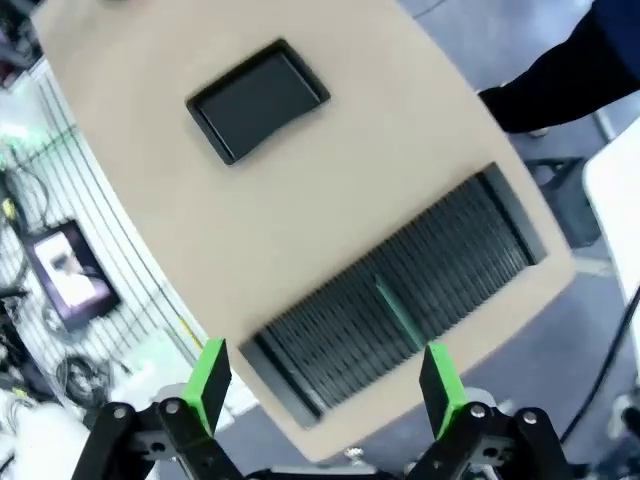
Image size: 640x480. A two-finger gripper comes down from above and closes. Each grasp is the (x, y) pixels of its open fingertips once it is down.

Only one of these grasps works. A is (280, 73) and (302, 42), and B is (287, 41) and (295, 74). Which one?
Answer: A

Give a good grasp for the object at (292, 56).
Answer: [[200, 140], [218, 122]]

